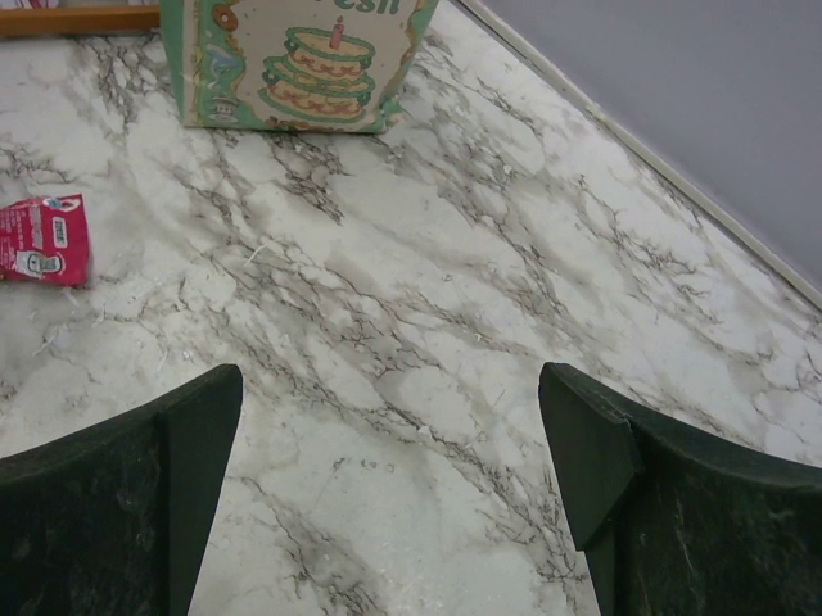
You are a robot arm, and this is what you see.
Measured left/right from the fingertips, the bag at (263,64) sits ten centimetres to the left.
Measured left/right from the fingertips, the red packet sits twenty-six centimetres to the left.
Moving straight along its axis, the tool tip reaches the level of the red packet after twenty centimetres.
